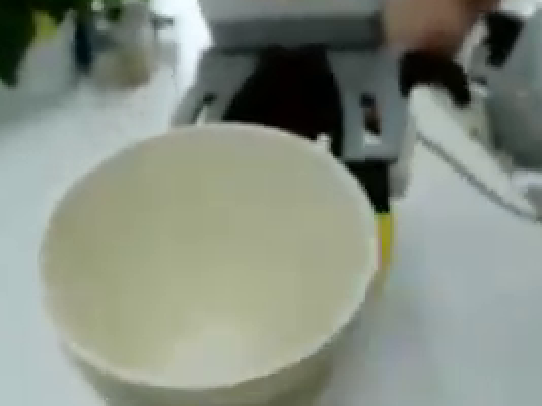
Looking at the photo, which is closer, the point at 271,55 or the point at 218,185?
the point at 218,185

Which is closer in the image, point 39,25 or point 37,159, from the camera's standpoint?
point 37,159

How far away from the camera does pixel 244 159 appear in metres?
0.11

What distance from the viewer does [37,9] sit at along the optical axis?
452mm

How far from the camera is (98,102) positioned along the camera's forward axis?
538 millimetres

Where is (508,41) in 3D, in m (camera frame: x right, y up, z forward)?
(1.184, 0.812, 1.799)

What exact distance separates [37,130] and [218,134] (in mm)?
455

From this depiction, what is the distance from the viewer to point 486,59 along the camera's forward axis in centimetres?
196.5

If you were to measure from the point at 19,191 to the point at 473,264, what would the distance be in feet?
1.28

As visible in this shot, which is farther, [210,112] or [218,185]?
[210,112]

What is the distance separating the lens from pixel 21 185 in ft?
1.19

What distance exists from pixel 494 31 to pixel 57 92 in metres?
2.07

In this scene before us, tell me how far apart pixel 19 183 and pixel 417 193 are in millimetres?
368

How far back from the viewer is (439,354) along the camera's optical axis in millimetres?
223

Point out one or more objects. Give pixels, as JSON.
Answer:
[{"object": "single cup", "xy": [210, 283]}]

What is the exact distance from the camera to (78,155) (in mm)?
411

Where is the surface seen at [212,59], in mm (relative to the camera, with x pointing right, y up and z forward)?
(-25, 66, 190)

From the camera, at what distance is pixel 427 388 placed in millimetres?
204
